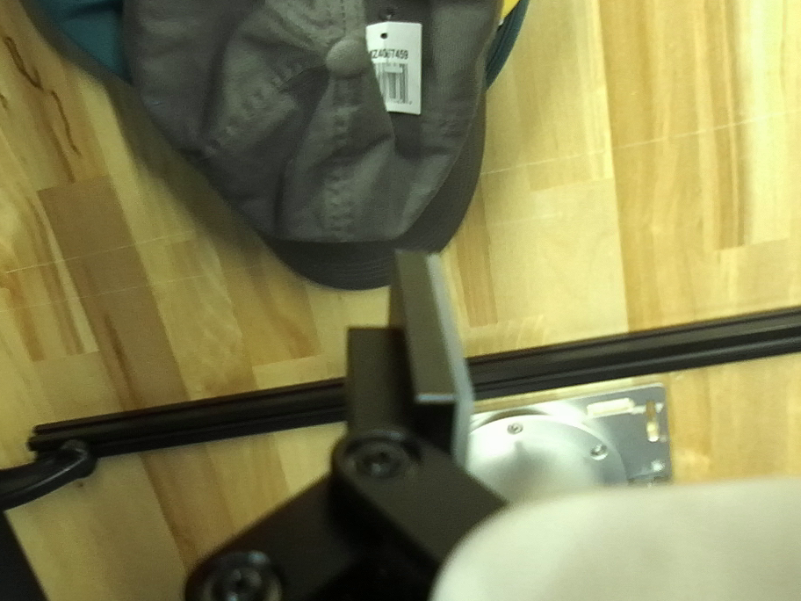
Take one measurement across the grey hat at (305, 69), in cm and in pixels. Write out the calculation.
Physical size ≈ 14.9 cm
Opposite edges: (130, 69), (483, 69)
Apparent size = 483 - 130 = 353 px
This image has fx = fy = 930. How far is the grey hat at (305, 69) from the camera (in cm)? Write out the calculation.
Depth = focal length * physical size / apparent size = 930 * 14.9 / 353 = 39.3 cm
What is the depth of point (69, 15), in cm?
43.0
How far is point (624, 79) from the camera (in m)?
0.48
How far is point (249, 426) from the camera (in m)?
0.59
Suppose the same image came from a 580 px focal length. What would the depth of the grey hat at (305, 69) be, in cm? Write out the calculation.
Depth = focal length * physical size / apparent size = 580 * 14.9 / 353 = 24.5 cm
